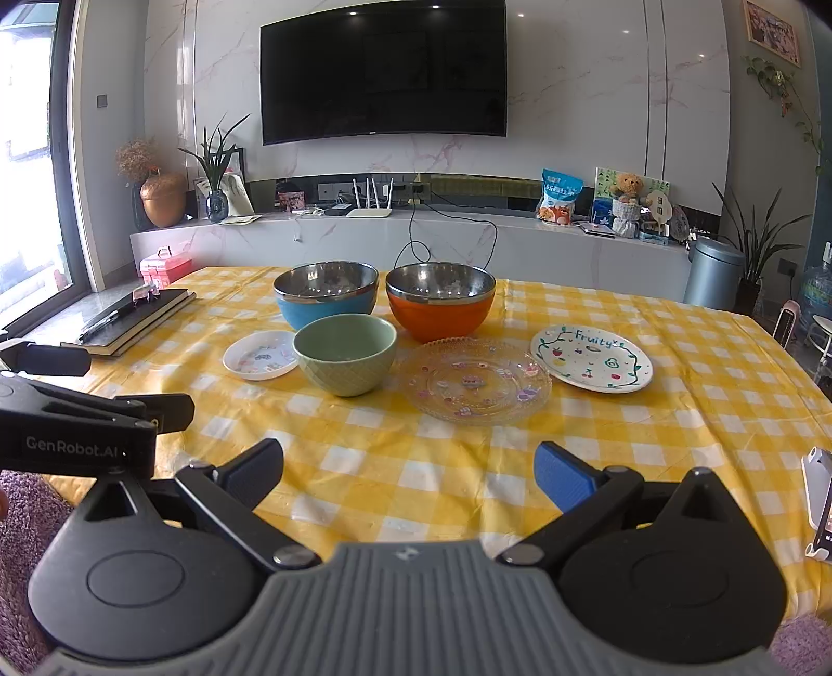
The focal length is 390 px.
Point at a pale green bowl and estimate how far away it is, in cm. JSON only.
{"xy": [327, 350], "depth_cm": 39.4}
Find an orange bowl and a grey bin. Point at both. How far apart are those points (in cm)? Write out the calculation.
Orange bowl: pixel (437, 301), depth ≈ 39.9 cm
Grey bin: pixel (717, 266), depth ≈ 116.8 cm
Offset across the image ≈ 123.3 cm
Depth offset = 116.8 - 39.9 = 76.9 cm
Distance = sqrt(offset across the image^2 + depth offset^2) = sqrt(123.3^2 + 76.9^2) = 145.3 cm
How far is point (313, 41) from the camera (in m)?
1.401
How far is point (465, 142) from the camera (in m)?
1.628
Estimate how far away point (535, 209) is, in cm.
173.9
